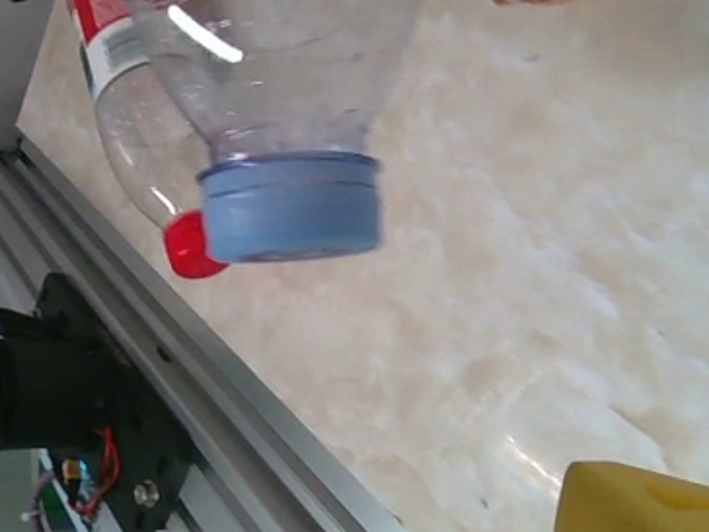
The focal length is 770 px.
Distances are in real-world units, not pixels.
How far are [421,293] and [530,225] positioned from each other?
0.051 metres

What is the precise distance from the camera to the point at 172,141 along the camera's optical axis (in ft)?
1.196

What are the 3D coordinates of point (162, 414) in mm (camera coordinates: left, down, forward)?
(102, 78, 402)

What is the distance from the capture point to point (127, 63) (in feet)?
1.184

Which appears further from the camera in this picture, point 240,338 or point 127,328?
point 127,328

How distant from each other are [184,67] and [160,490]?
312 mm

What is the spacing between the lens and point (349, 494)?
0.320m

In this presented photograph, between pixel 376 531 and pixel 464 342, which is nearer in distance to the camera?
pixel 464 342

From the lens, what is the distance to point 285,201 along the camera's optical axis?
12.4cm

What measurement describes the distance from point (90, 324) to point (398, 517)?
0.248 meters

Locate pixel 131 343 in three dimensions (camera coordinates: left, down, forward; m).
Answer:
(0.130, 0.045, 0.437)

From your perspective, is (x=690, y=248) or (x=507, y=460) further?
(x=507, y=460)

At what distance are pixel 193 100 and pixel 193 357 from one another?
286mm

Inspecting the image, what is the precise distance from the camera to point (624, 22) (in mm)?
256

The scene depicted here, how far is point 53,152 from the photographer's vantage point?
539mm

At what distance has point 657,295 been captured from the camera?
24.3cm

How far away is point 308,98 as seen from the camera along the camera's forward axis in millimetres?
127
